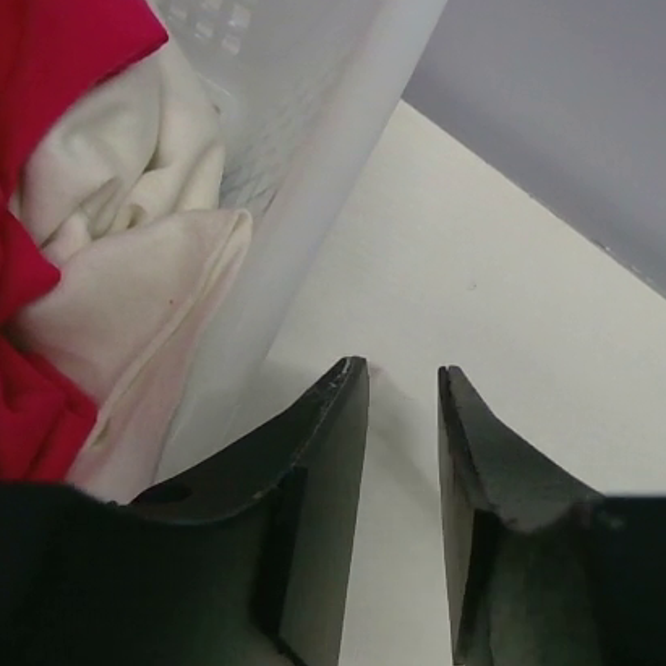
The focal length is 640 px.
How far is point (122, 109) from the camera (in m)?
0.14
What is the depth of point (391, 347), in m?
0.25
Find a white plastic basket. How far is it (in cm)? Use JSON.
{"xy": [303, 12], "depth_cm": 19.2}
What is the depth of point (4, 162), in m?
0.12
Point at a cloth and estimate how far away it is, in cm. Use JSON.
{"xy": [117, 198], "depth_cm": 14.5}
